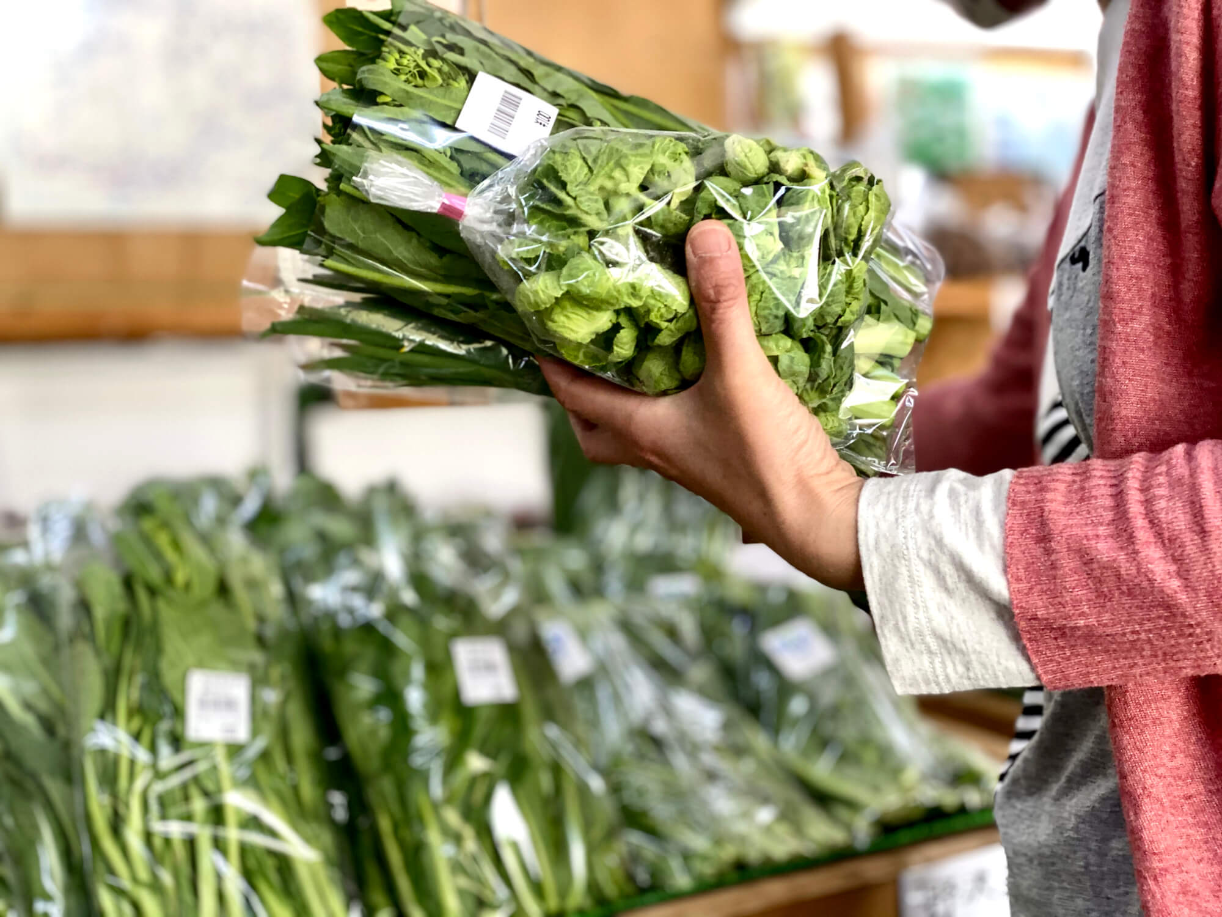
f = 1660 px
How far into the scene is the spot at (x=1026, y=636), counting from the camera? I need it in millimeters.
I'd say 685 mm.
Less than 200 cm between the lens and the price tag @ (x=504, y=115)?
Yes
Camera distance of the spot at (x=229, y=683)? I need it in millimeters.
Around 1072 mm.
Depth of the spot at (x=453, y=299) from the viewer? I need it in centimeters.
Approximately 75.8 cm.
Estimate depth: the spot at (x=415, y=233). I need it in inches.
I'd say 29.1 in.
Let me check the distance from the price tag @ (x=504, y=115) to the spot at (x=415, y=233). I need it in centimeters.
They're about 6.6 cm apart.
